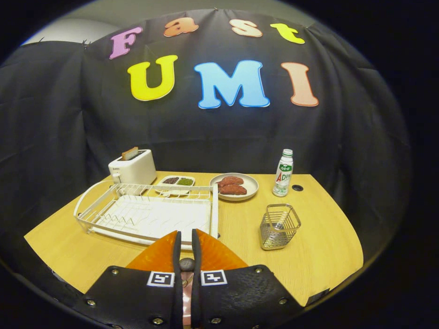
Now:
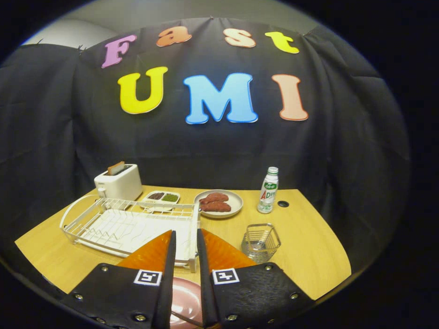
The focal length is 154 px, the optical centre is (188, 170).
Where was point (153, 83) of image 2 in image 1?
[164, 71]
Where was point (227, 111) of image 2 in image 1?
[239, 96]
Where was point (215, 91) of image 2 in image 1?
[226, 77]
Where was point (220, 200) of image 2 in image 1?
[235, 184]
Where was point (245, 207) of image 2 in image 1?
[261, 190]
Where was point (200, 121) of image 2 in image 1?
[213, 105]
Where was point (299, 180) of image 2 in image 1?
[312, 165]
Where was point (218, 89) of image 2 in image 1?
[229, 75]
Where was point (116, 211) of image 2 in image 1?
[131, 196]
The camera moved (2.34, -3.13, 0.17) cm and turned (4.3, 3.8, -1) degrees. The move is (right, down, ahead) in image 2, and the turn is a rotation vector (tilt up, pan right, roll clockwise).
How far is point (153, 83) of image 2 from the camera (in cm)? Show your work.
Match in image 1: (164, 71)
Lens distortion: too large to triangulate
Estimated depth: about 70.0 cm
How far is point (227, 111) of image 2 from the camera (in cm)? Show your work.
Match in image 1: (239, 96)
Lens distortion: too large to triangulate
Estimated depth: about 68.2 cm
